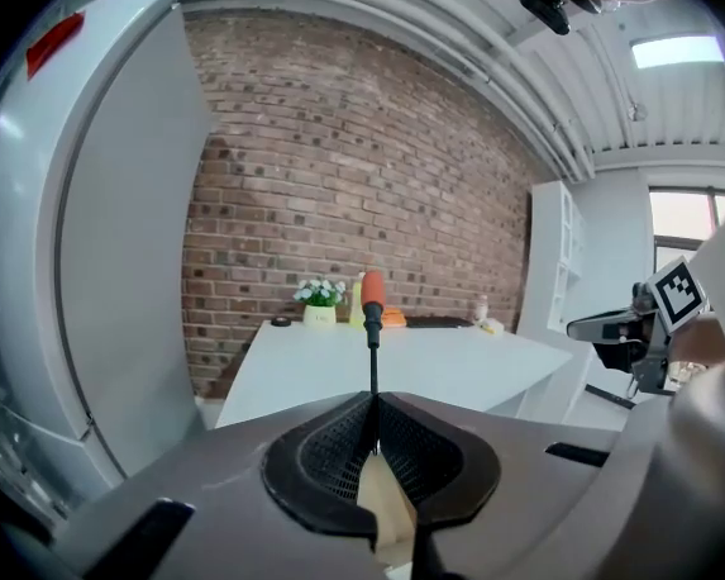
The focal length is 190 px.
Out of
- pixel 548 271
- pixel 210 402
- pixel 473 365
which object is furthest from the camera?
pixel 548 271

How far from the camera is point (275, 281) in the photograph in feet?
2.338

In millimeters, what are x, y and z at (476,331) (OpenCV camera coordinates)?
(592, 212, 888)

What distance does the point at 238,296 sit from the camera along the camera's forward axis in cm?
66.8

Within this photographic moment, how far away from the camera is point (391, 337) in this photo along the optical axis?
0.682m

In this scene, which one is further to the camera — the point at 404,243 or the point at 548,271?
the point at 548,271

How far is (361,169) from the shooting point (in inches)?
30.12

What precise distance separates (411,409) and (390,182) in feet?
3.052

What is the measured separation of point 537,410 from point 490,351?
53.6 centimetres

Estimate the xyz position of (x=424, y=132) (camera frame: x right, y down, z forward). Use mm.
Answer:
(322, -856, 842)

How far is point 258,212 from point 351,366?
2.102 feet

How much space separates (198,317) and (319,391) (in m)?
0.642

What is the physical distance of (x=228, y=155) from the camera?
57.6cm

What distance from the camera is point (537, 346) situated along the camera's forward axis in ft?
2.195

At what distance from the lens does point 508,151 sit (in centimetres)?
110.6

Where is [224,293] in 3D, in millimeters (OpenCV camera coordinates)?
(-526, 8, 648)

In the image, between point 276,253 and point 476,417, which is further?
point 276,253

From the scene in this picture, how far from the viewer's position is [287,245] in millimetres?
711

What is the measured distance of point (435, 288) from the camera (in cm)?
98.9

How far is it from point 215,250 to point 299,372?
0.579 metres

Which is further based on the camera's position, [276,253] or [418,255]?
[418,255]

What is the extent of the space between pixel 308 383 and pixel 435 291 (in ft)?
2.759

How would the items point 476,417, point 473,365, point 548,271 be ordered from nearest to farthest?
point 476,417, point 473,365, point 548,271
